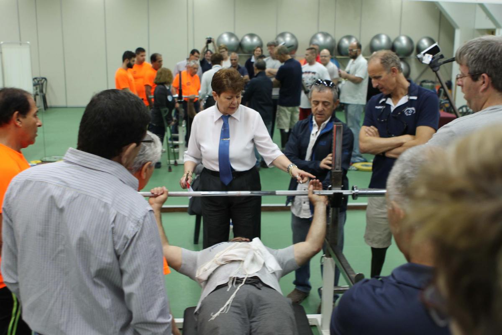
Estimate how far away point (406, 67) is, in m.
10.281
